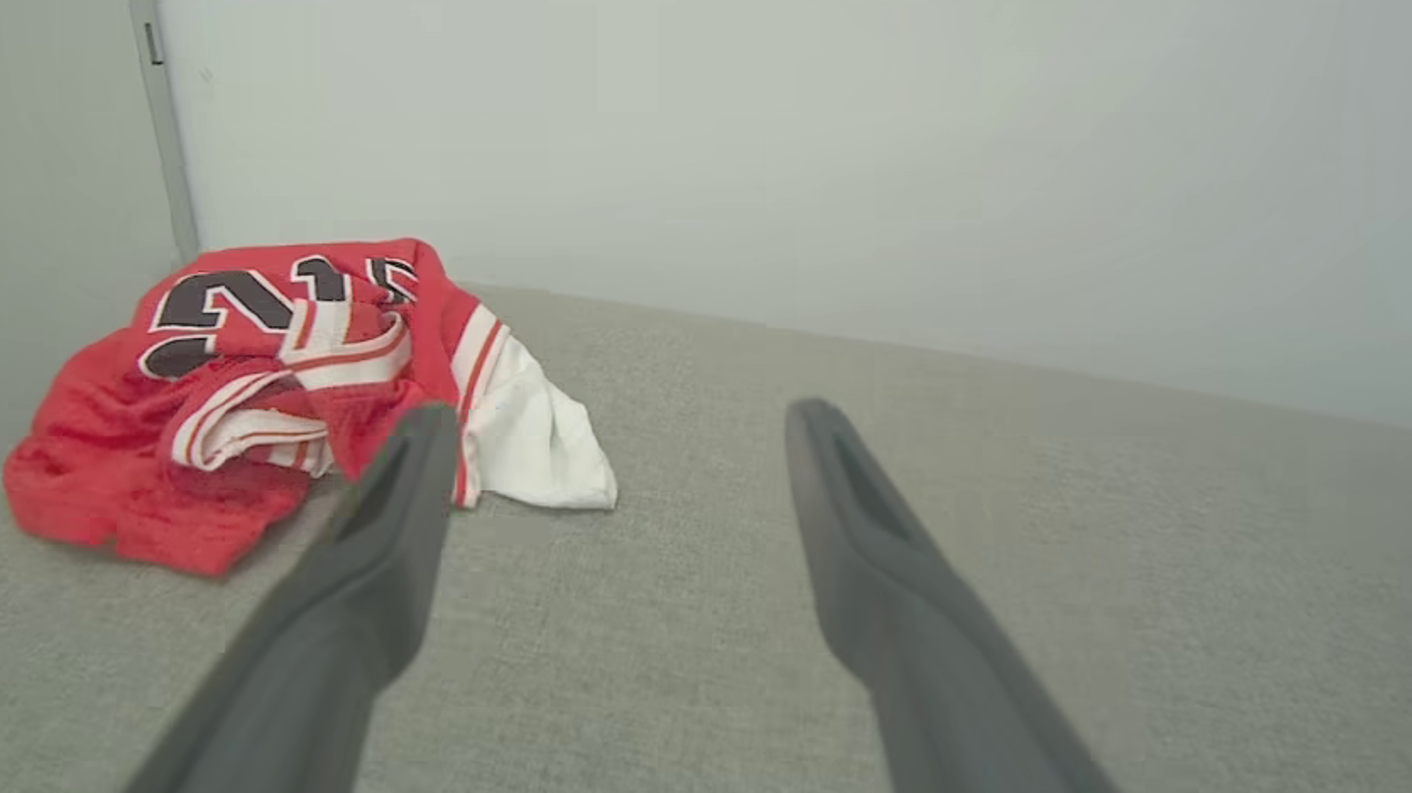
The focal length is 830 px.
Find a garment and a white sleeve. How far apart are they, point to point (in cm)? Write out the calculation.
Garment: at (256, 381), depth ≈ 32.1 cm
White sleeve: at (533, 457), depth ≈ 34.3 cm
Difference in the image plane ≈ 11.0 cm
Depth difference = 34.3 - 32.1 = 2.2 cm
Total distance = sqrt(difference in the image plane^2 + depth difference^2) = sqrt(11.0^2 + 2.2^2) = 11.2 cm
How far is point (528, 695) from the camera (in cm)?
25.3
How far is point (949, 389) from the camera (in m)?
0.453
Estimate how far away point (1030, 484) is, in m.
0.368
